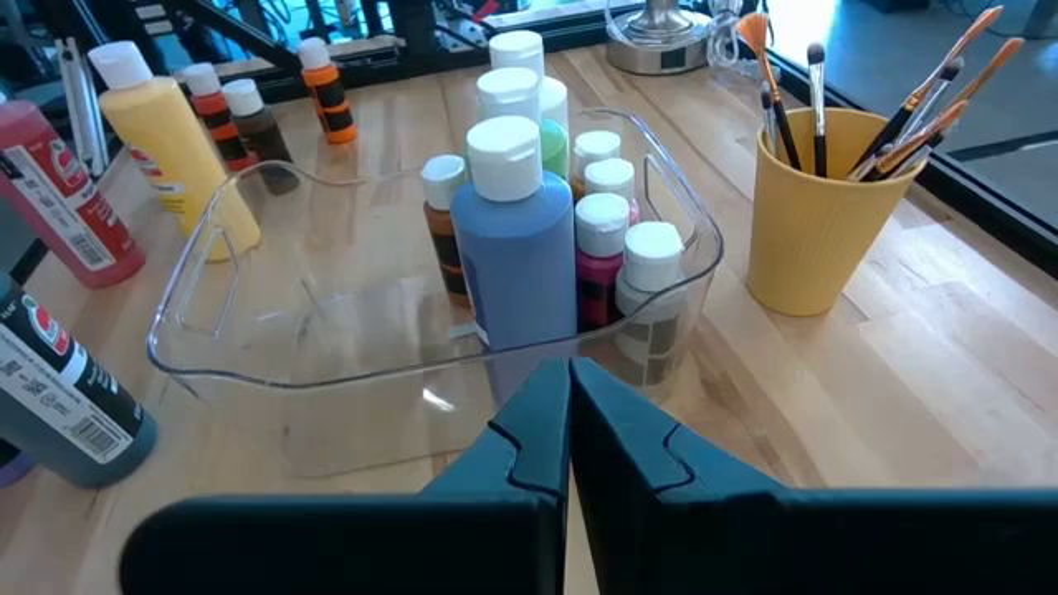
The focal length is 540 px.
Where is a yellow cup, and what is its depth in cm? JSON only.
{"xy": [820, 215], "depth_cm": 27.7}
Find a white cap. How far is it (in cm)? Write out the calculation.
Pixel: (505, 138)
Opposite edges: (504, 116), (504, 200)
Size in pixels = 200 − 116 = 84 px
Physical size ≈ 3.1 cm
Distance = focal length × physical size / size in pixels = 540 × 3.1 / 84 = 19.9 cm
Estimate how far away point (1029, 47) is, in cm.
234.0
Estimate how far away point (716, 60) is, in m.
0.582
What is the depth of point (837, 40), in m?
2.575
